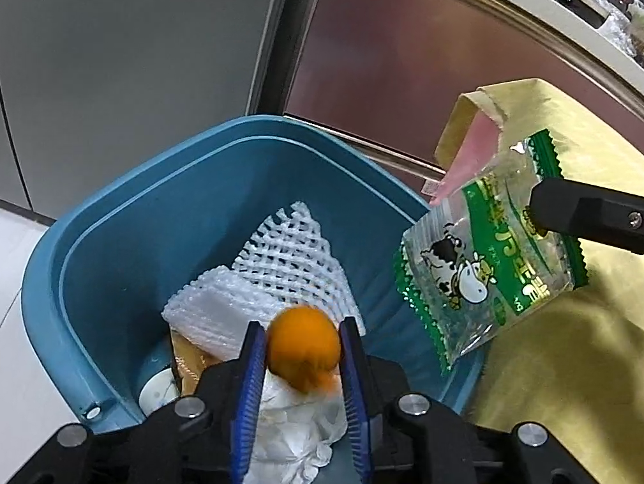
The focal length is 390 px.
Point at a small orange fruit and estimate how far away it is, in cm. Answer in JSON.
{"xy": [302, 348], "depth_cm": 10.8}
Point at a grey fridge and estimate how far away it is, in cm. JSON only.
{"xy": [105, 9], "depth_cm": 44.5}
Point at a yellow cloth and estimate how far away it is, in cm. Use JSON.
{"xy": [616, 329], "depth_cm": 12.7}
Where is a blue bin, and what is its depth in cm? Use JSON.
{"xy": [74, 265], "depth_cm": 15.5}
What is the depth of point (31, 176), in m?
0.727
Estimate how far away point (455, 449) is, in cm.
6.3
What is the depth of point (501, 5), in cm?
45.2
